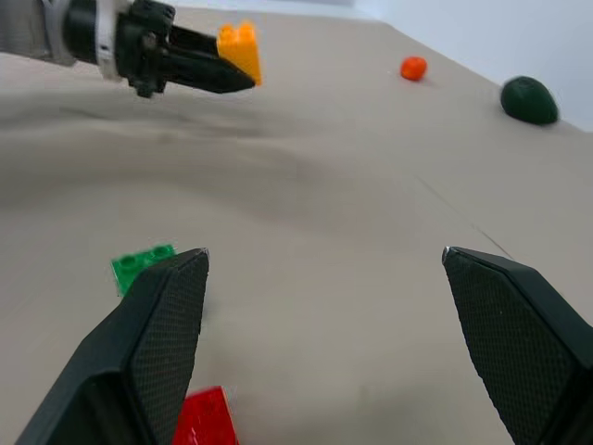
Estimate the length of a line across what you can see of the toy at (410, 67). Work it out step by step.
Real size: about 3.7 cm
Endpoints: (402, 64), (424, 72)
Apparent size = sqrt((424 - 402)^2 + (72 - 64)^2) = 23 px
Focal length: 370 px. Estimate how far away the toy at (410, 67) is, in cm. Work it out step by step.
Depth = focal length * real size / apparent size = 370 * 3.7 / 23 = 59.5 cm
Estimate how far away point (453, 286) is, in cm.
9.8
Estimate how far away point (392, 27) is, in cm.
83.5
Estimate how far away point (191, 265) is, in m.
0.087
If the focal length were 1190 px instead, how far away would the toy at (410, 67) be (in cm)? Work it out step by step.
Depth = focal length * real size / apparent size = 1190 * 3.7 / 23 = 191.4 cm
